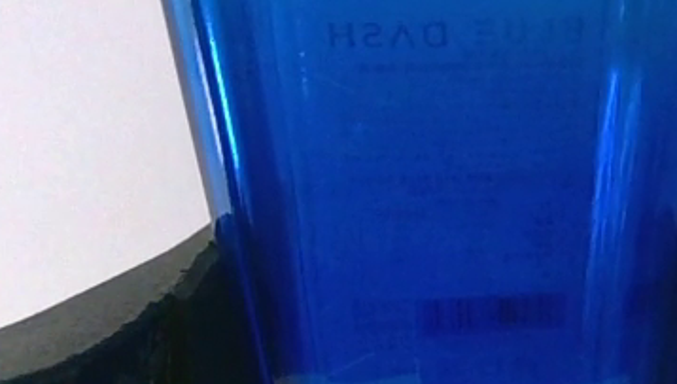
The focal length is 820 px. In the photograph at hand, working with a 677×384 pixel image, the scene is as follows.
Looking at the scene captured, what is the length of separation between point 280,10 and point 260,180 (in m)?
0.020

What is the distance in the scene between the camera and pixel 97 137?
597 mm

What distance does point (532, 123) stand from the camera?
87mm

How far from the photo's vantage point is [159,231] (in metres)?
0.591

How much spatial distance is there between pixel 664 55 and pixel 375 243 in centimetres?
3.9

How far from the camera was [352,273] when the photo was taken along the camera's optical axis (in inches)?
3.86

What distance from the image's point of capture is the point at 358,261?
0.097m

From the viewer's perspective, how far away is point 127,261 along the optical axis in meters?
0.588

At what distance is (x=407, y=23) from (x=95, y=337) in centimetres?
4.4

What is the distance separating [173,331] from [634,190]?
0.054m

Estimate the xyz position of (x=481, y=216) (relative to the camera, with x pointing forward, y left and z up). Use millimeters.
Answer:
(93, -17, -3)

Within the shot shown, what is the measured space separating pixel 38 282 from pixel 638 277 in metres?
0.541

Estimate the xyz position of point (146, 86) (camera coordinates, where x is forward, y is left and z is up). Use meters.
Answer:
(0.600, 0.128, 0.075)

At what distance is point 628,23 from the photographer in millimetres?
81

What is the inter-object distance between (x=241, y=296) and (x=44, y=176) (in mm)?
521

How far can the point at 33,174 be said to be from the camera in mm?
594

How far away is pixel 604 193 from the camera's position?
91mm

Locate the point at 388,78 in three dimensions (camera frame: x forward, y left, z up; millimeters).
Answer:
(84, -5, 12)
